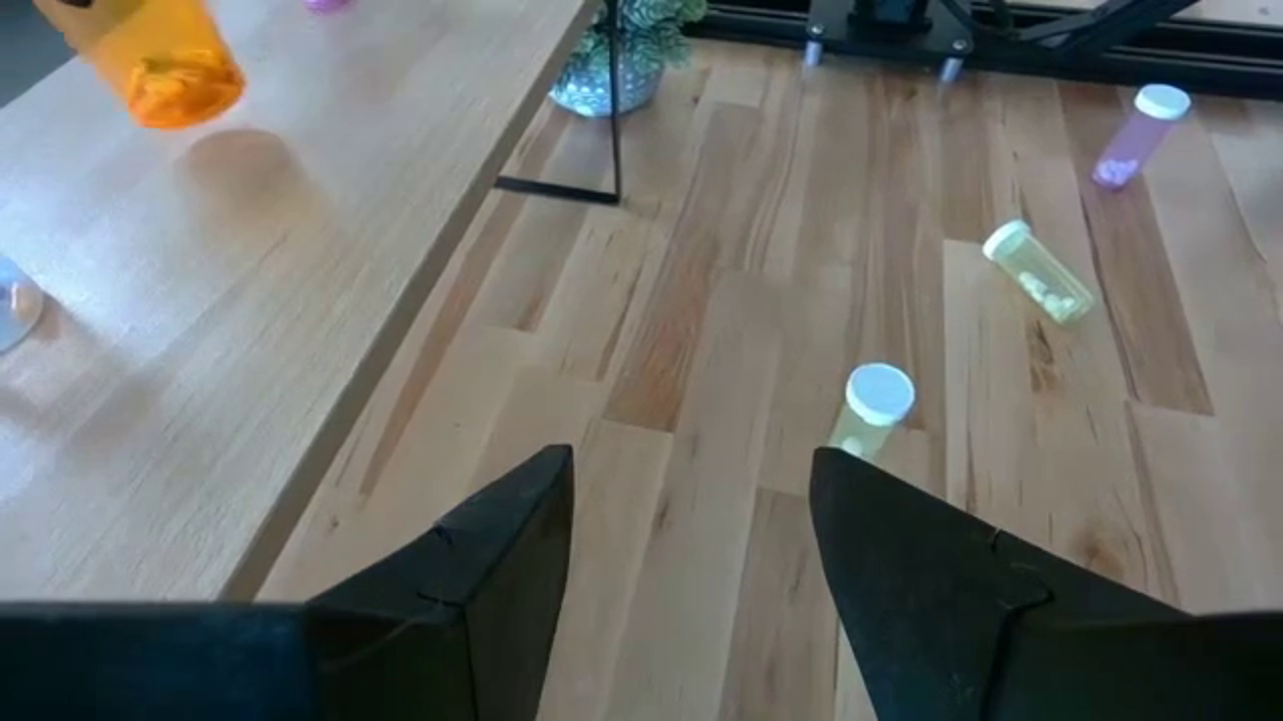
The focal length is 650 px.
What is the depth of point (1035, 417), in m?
0.33
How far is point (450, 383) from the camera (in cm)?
34.9
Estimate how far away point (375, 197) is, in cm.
21.7
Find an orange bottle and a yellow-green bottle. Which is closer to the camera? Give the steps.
Orange bottle: pixel (149, 41), depth ≈ 20.9 cm
Yellow-green bottle: pixel (879, 387), depth ≈ 26.8 cm
Depths: 20.9 < 26.8
Answer: orange bottle
